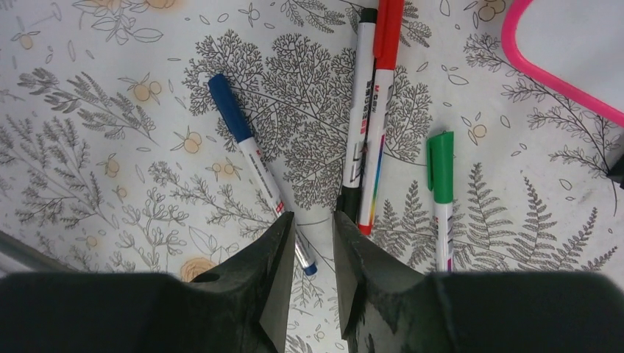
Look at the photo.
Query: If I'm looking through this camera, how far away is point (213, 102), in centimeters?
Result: Approximately 20.4 cm.
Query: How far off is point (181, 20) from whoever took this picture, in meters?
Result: Maybe 0.195 m.
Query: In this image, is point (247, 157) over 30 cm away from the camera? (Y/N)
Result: N
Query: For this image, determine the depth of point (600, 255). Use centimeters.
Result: It's about 18.9 cm away.
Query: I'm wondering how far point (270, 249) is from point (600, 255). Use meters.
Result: Around 0.208 m, point to point.
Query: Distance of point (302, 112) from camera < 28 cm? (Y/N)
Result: Y
